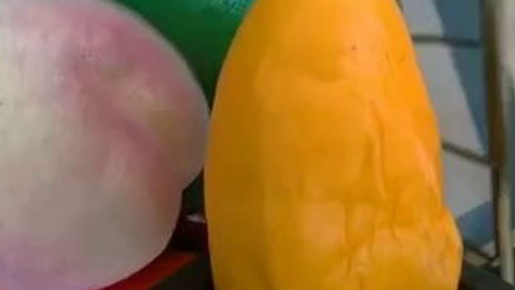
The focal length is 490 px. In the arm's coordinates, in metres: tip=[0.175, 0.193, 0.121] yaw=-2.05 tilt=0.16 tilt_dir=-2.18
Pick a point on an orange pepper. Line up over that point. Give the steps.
Orange pepper: at (331, 219)
Going straight down, the gripper lands at: (323, 275)
Gap right in the image ≈ -0.005 m
Gap up in the image ≈ 0.025 m
Image right, in the arm's axes = (cos(yaw), sin(yaw)) = (cos(-2.05), sin(-2.05)) = (-0.461, -0.887)
Image up, in the arm's axes = (-sin(yaw), cos(yaw)) = (0.887, -0.461)
Move = gap right × image right + gap up × image up = -0.005 × (-0.461, -0.887) + 0.025 × (0.887, -0.461) = (0.024, -0.007) m
New position = tip + move = (0.175, 0.193) + (0.024, -0.007) = (0.199, 0.186) m
Length of the move = √(0.024² + (-0.007)²) = 0.025 m
Lined up to begin with (within 0.02 m)? 0.025 ≥ 0.02, so no
